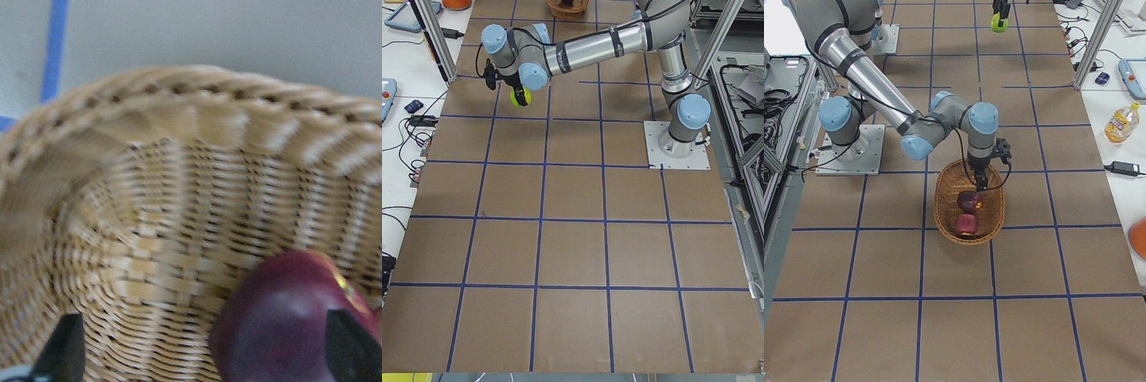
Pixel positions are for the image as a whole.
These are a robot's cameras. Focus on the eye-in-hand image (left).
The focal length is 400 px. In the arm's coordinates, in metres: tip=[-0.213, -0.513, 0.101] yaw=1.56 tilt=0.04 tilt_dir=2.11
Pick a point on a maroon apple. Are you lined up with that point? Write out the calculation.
Maroon apple: pixel (283, 322)
Where the gripper would land: (187, 255)
Gap right in the picture ≈ 0.043 m
Gap up in the picture ≈ -0.020 m
Picture right, in the arm's axes = (cos(yaw), sin(yaw)) = (cos(1.56), sin(1.56)) = (0.011, 1.000)
Picture up, in the arm's axes = (-sin(yaw), cos(yaw)) = (-1.000, 0.011)
Move = gap right × picture right + gap up × picture up = 0.043 × (0.011, 1.000) + (-0.020) × (-1.000, 0.011) = (0.020, 0.043) m
Target = tip + move = (-0.213, -0.513) + (0.020, 0.043) = (-0.193, -0.470) m
Length of the move = √(0.020² + 0.043²) = 0.047 m
Lined up (within 0.02 m)? 0.047 ≥ 0.02, so no
